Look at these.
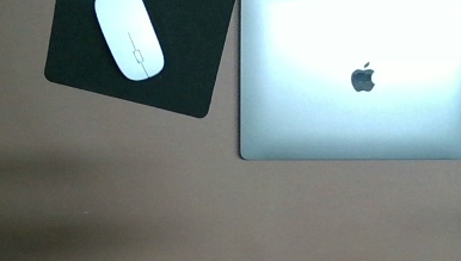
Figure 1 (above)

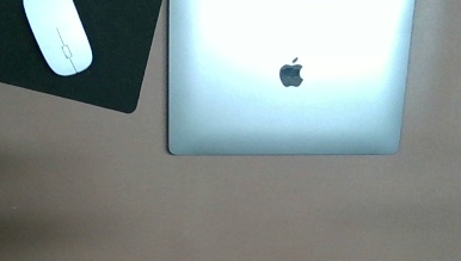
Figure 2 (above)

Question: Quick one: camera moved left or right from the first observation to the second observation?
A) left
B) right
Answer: B

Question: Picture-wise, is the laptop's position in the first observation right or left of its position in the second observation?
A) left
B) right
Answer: B

